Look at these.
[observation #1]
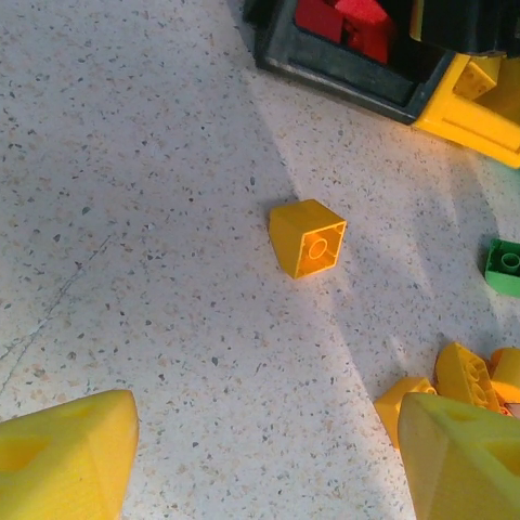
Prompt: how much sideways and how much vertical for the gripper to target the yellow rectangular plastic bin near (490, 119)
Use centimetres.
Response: right: 15.3 centimetres and up: 2.8 centimetres

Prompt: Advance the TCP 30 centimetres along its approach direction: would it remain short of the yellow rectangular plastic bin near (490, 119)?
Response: nope

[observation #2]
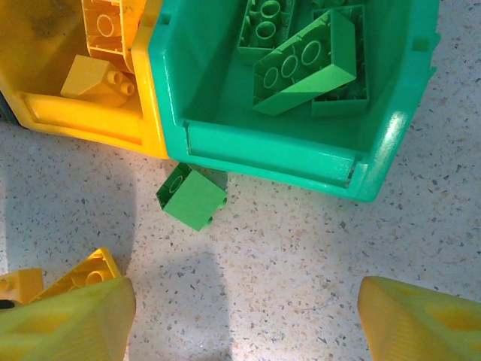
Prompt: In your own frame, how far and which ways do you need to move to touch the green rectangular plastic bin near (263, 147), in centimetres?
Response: right: 1.0 centimetres, up: 2.0 centimetres and forward: 8.1 centimetres

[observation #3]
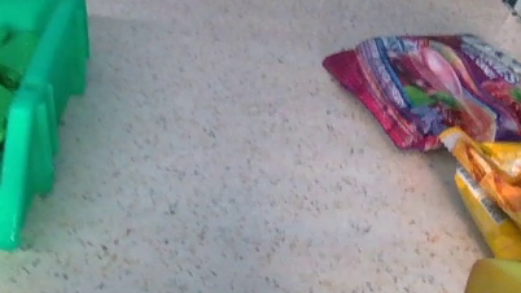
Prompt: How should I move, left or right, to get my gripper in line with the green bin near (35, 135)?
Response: left

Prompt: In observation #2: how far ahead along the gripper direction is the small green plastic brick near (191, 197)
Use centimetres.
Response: around 8.8 centimetres

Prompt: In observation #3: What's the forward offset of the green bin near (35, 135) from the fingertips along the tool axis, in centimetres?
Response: around 14.5 centimetres

